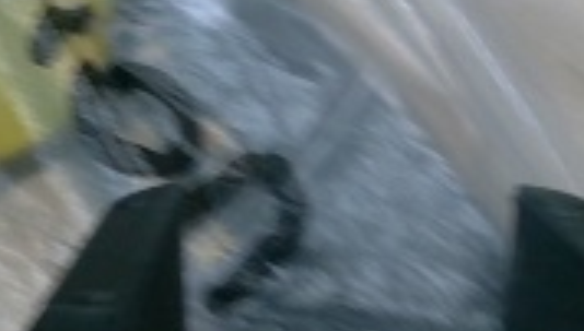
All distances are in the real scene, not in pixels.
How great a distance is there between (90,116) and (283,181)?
4.7cm

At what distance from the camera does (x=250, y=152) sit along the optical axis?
13.2cm

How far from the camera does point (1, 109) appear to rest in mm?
163

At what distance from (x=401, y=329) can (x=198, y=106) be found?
56 millimetres

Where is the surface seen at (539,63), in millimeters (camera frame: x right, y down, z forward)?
(59, -24, 172)

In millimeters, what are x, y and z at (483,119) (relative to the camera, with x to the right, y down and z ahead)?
(45, -11, 169)

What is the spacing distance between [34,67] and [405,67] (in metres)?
0.084

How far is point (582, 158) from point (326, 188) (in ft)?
0.234

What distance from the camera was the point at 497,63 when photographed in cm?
17.3

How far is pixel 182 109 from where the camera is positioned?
13.8 cm

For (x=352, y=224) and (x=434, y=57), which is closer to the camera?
(x=352, y=224)

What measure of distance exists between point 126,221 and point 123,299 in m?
0.018

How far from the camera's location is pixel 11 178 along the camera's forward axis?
0.536 ft

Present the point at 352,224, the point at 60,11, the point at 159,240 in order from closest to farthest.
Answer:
the point at 159,240
the point at 352,224
the point at 60,11

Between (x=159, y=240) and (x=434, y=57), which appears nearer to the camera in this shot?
(x=159, y=240)

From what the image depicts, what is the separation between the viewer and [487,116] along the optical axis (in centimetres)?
17.0

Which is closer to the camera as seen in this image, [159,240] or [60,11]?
[159,240]

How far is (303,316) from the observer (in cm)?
12.4

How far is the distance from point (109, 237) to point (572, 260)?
5.5 cm

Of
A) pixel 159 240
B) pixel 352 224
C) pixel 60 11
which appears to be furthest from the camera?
pixel 60 11

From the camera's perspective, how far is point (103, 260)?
0.079 meters

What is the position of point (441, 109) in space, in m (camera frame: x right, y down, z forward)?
(0.034, -0.013, 0.165)

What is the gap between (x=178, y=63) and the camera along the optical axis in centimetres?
14.1
